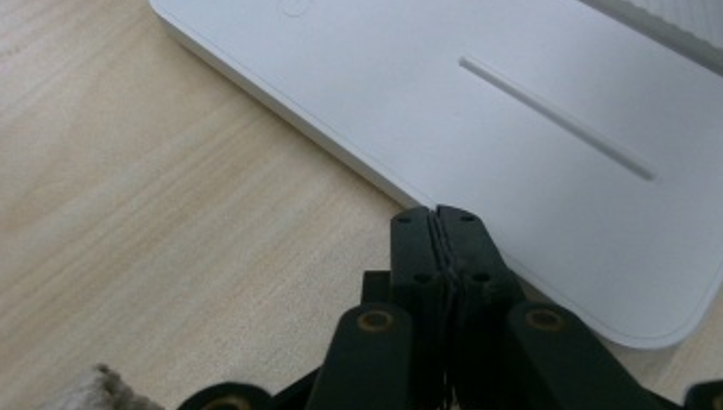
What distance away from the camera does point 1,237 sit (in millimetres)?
123

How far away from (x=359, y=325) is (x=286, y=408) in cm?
1.5

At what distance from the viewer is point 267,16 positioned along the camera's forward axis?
5.26 inches

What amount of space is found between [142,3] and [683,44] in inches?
6.40

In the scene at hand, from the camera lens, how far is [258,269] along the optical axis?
116 mm

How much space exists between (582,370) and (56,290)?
0.384 ft

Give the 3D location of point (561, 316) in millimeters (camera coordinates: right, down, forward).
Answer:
(29, 16, 66)

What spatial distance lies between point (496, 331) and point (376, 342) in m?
0.021

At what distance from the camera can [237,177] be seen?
12.7 cm

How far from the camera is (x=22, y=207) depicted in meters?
0.126

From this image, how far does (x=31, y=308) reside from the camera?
11.4 cm

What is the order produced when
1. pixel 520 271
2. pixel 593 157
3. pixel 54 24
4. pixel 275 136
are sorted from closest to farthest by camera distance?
1. pixel 520 271
2. pixel 593 157
3. pixel 275 136
4. pixel 54 24

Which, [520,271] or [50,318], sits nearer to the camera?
[520,271]

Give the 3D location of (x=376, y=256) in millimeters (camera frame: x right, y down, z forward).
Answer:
(4, 13, 115)

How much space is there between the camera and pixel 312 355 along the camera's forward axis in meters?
0.106

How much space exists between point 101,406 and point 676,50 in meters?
0.157

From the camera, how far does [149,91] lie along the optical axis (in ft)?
0.461

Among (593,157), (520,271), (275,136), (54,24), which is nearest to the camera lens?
(520,271)

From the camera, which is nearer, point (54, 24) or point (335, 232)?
point (335, 232)

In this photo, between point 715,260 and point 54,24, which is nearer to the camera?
point 715,260

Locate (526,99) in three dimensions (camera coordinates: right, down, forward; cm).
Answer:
(4.2, -2.7, 11.7)

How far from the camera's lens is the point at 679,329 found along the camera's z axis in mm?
93

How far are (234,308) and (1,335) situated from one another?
2.09 inches
